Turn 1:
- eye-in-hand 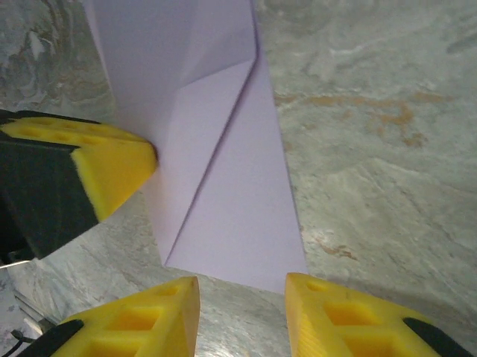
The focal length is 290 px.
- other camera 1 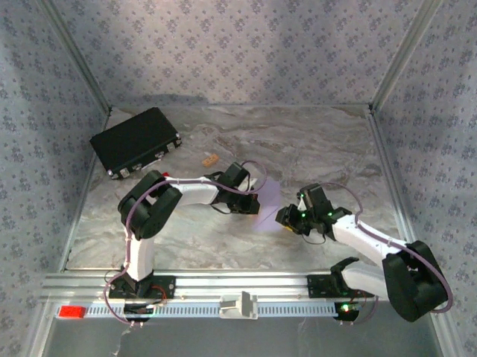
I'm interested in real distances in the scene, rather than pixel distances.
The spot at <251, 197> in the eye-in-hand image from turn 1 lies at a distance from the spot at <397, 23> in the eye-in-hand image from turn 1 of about 75 mm.
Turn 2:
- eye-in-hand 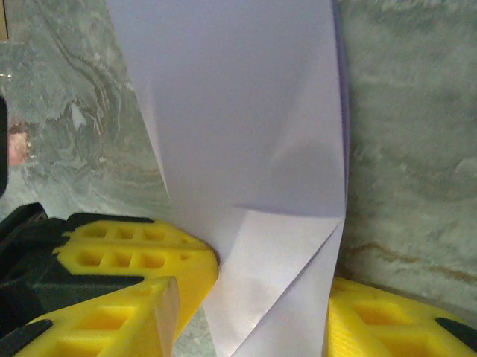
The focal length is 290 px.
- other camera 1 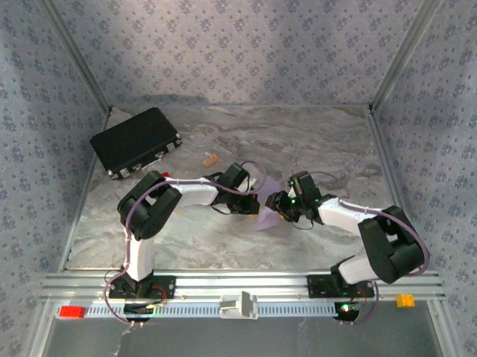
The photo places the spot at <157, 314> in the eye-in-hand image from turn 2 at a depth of 73 mm.
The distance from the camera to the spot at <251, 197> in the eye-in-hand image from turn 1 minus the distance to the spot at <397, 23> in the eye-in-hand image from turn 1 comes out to 47 mm.
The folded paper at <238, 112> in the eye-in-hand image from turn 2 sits 104 mm from the camera.
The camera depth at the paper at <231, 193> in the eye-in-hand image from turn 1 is 126 mm.
